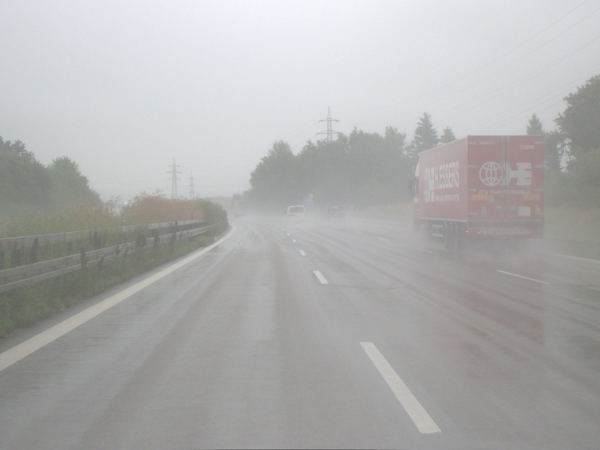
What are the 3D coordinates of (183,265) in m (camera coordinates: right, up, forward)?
(-3.28, -1.12, 35.97)

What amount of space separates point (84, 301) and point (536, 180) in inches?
961

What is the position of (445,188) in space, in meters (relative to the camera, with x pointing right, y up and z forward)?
(4.84, 1.22, 42.77)

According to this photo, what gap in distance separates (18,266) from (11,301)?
2673mm

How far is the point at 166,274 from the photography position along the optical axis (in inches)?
1228

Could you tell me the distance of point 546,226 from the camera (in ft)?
140

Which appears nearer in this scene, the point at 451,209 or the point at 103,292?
the point at 103,292

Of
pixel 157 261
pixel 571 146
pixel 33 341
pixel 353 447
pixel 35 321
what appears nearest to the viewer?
pixel 353 447

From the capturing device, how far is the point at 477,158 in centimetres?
4256

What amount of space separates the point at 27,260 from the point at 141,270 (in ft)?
40.2

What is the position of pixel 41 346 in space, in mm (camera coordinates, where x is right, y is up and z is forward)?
(-2947, -1374, 14637)

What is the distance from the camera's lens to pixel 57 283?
2057 centimetres

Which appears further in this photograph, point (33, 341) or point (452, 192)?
point (452, 192)

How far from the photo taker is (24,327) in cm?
1628

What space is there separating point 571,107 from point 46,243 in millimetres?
26189

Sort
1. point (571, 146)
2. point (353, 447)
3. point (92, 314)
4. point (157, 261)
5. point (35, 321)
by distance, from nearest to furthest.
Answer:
point (353, 447), point (35, 321), point (92, 314), point (157, 261), point (571, 146)

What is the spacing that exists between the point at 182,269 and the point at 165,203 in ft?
63.6

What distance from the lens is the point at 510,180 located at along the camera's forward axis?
42478 mm

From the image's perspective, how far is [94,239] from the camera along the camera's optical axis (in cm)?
2574

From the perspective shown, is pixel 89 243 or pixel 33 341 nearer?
pixel 33 341

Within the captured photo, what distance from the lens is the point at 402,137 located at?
42.9m

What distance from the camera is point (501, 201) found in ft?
140

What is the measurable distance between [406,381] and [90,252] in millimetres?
14430
